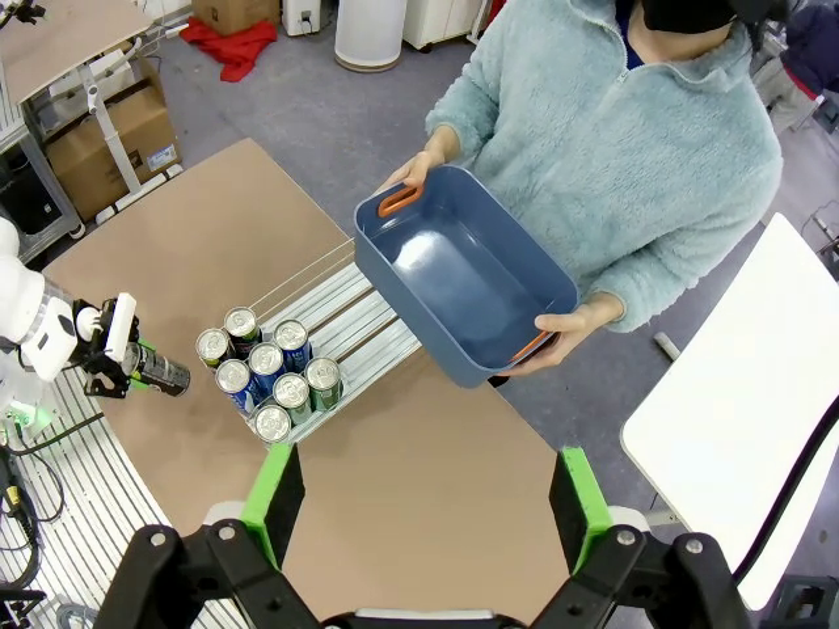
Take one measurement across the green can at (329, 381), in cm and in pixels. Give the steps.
Actual size ≈ 4.8 cm
Opposite edges: (309, 387), (341, 379)
Size in pixels = sqrt((341 - 309)^2 + (387 - 379)^2) = 33 px
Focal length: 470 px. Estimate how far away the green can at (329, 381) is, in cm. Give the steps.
Distance = focal length * actual size / size in pixels = 470 * 4.8 / 33 = 68.4 cm
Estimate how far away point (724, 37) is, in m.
0.405
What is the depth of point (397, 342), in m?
0.856
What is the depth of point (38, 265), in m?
1.705
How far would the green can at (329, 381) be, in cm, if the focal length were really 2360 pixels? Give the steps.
Distance = focal length * actual size / size in pixels = 2360 * 4.8 / 33 = 343.3 cm
